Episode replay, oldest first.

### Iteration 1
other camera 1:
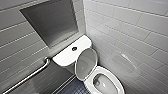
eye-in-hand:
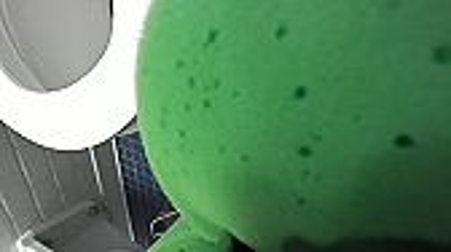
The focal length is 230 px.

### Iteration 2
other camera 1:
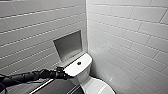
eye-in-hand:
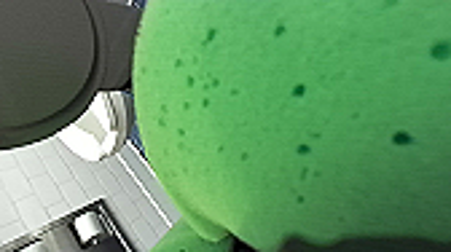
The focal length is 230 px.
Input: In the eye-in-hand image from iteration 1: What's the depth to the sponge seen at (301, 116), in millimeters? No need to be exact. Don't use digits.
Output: Fifty-three millimetres.
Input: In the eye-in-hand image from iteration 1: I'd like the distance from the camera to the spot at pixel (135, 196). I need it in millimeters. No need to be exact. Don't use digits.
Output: One thousand one hundred sixty-seven millimetres.
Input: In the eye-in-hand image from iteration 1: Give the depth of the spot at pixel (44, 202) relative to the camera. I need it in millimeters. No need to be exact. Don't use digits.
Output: Eight hundred sixty-four millimetres.
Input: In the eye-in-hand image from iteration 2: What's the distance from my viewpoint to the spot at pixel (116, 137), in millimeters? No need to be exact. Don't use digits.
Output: Seven hundred nine millimetres.
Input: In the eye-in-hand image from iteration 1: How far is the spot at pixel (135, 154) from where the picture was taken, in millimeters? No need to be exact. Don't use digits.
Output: One thousand thirty-four millimetres.
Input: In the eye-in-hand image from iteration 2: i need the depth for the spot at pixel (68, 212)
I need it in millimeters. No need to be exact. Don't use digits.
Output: Nine hundred eighty-five millimetres.
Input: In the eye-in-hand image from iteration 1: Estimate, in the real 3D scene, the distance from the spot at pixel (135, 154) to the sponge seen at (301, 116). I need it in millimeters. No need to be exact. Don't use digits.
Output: One thousand sixty-one millimetres.
